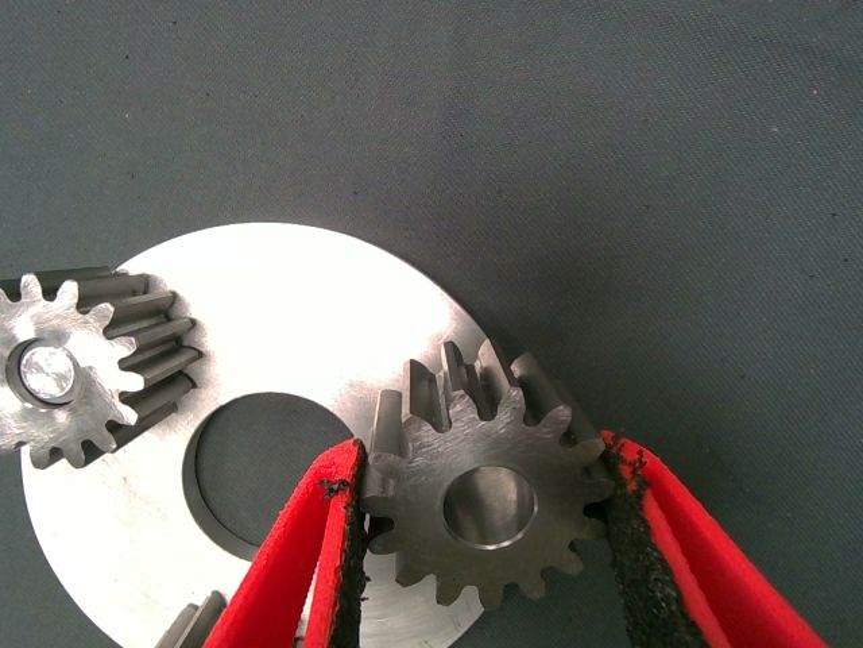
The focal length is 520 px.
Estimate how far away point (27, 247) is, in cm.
13.7
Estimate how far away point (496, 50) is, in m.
0.132
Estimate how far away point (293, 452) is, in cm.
14.4
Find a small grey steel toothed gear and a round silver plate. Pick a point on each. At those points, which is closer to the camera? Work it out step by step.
Small grey steel toothed gear: pixel (438, 489), depth ≈ 8.2 cm
Round silver plate: pixel (310, 313), depth ≈ 13.2 cm
Compare the depths: 8.2 < 13.2
Closer to the camera: small grey steel toothed gear
